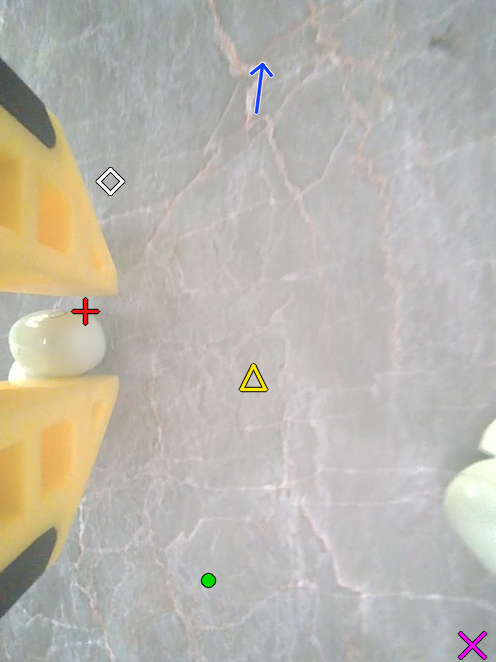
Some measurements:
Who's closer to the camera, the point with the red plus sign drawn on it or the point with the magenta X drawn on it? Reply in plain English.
That's the point with the magenta X drawn on it.
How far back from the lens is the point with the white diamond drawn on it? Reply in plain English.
Roughly 0.098 m.
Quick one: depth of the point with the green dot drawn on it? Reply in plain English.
Roughly 0.084 m from the viewpoint.
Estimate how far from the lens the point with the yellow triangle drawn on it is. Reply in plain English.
It's about 0.083 m away.
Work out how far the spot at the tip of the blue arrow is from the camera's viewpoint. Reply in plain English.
Its depth is about 0.086 m.
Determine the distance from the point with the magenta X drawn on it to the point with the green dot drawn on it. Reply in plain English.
It comes to 0.049 m.
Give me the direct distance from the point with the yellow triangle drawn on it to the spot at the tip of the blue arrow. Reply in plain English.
Roughly 0.067 m in a straight line.
